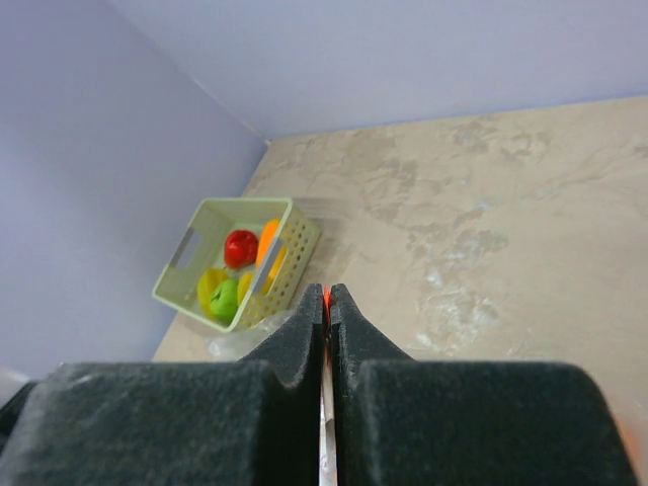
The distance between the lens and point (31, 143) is 648 mm.
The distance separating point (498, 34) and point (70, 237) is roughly 732 mm.
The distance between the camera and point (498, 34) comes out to 426 mm.
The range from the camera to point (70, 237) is 699 mm.
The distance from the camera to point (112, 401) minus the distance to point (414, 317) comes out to -419 mm.
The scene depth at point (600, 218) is 372 mm.
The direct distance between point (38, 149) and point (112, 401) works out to 800 mm.
